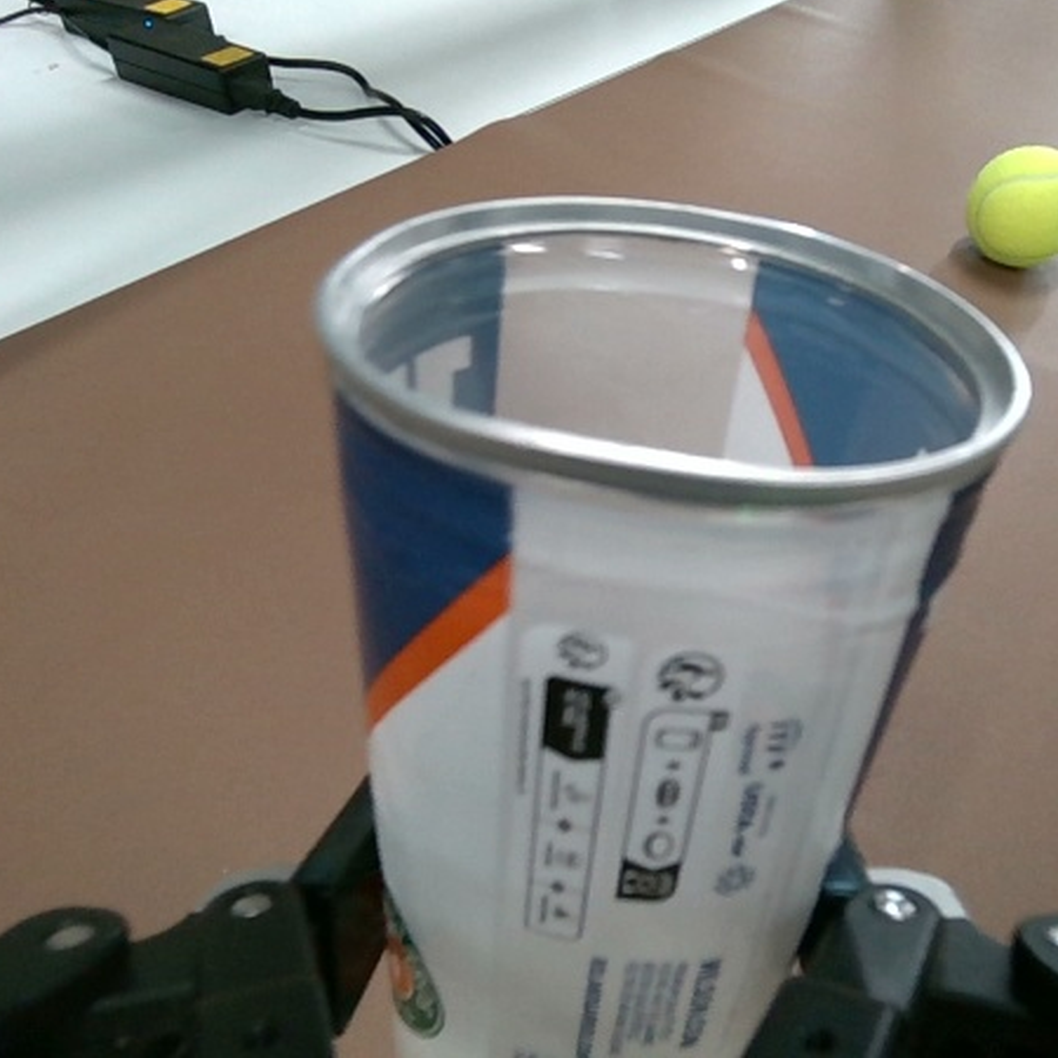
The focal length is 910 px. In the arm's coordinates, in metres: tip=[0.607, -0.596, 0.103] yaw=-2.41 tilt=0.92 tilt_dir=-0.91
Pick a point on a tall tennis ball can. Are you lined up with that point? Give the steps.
Tall tennis ball can: pixel (647, 638)
Going straight down, the gripper lands at: (582, 1038)
Offset right in the picture ≈ 0.003 m
Offset up in the picture ≈ -0.025 m, after correcting for the viewing angle (in raw pixels, the point is above the landing spot)
Picture right, in the arm's axes = (cos(yaw), sin(yaw)) = (cos(-2.41), sin(-2.41)) = (-0.744, -0.668)
Picture up, in the arm's axes = (-sin(yaw), cos(yaw)) = (0.668, -0.744)
Move = offset right × picture right + offset up × picture up = 0.003 × (-0.744, -0.668) + (-0.025) × (0.668, -0.744) = (-0.019, 0.017) m
Goal = tip + move = (0.607, -0.596) + (-0.019, 0.017) = (0.588, -0.579) m
Distance to move = √((-0.019)² + 0.017²) = 0.025 m
Lined up (within 0.02 m)? 0.025 ≥ 0.02, so no
